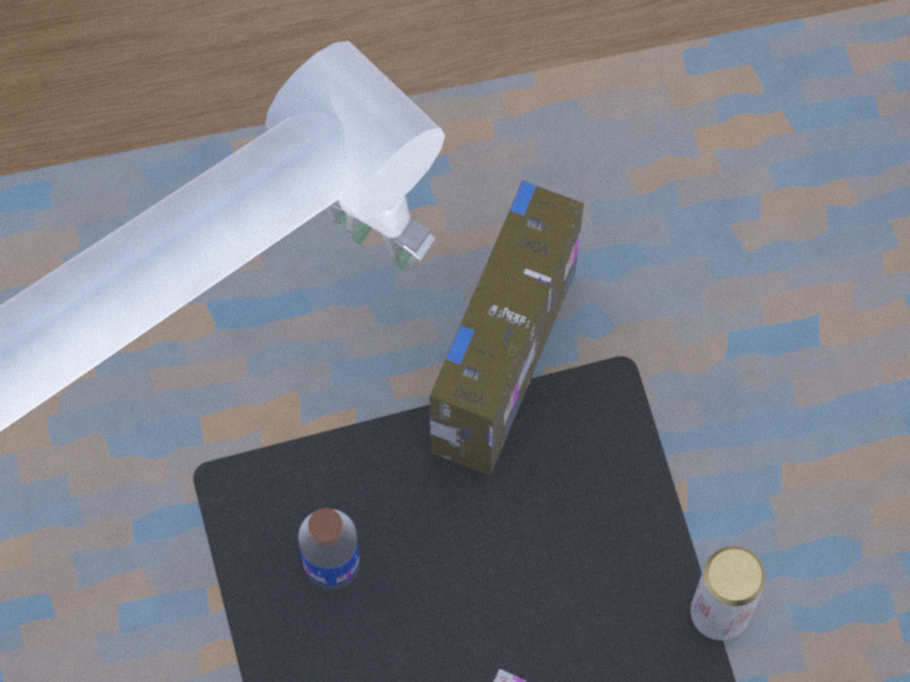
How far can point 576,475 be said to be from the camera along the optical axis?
234.3cm

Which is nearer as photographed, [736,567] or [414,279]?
[736,567]

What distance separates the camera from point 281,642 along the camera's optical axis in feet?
7.512

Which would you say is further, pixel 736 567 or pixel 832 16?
pixel 832 16

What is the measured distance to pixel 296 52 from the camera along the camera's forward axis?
3.332 m

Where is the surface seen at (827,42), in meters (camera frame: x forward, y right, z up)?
(2.494, 0.364, 0.292)

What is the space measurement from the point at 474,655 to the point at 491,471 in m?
0.172

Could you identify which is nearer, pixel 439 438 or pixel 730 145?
pixel 439 438

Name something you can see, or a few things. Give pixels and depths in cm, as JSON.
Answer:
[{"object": "box", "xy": [505, 328], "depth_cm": 221.5}, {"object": "bottle", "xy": [330, 549], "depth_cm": 221.0}]

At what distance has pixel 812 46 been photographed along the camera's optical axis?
8.178 feet

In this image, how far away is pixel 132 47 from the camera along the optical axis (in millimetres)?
3335

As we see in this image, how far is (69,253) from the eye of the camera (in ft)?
7.937

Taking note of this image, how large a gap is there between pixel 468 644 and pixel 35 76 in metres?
1.325

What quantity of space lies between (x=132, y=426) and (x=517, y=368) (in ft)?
1.252

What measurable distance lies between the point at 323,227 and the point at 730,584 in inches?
21.38

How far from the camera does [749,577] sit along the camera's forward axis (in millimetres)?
2172

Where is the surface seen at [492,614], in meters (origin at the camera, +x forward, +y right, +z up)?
(2.298, 0.034, -0.247)

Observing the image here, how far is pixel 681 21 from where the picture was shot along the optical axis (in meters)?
3.347
